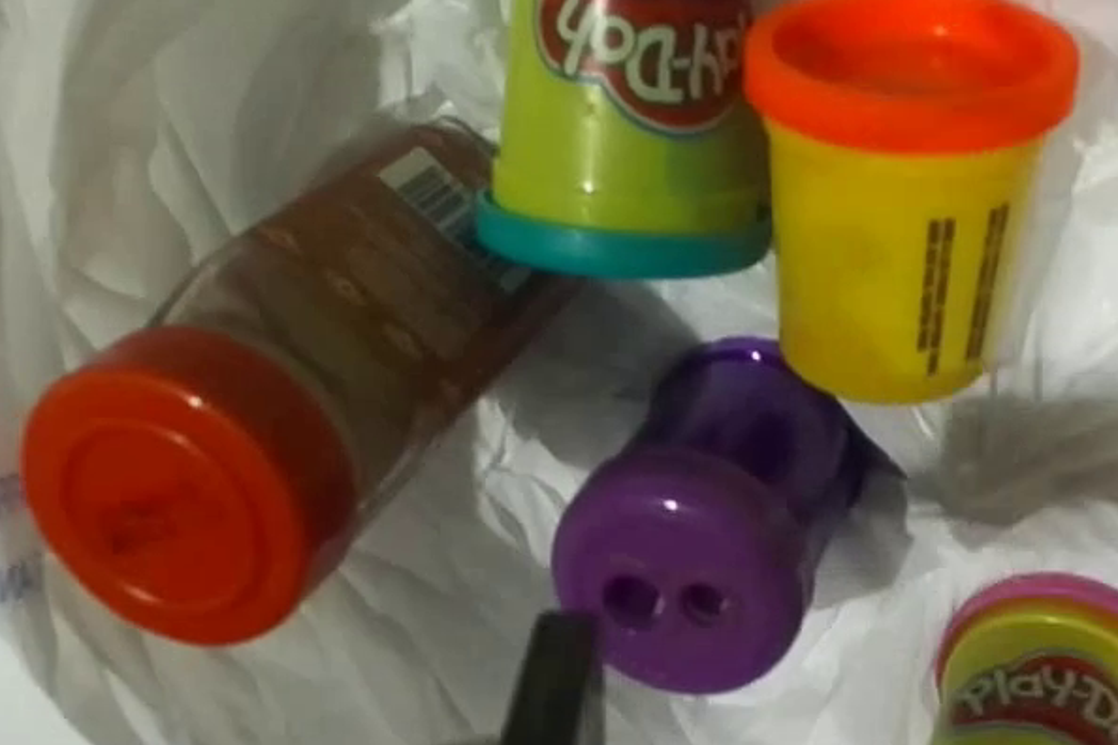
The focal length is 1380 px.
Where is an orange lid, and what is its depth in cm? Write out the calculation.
Location: (189, 465)
Edge pixels: (78, 370), (303, 595)
Apparent size = sqrt((303 - 78)^2 + (595 - 370)^2) = 318 px
Physical size: about 4.1 cm
Depth = focal length * physical size / apparent size = 1380 * 4.1 / 318 = 17.8 cm
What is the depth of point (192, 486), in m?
0.182
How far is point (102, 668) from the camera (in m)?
0.209
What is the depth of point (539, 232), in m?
0.216
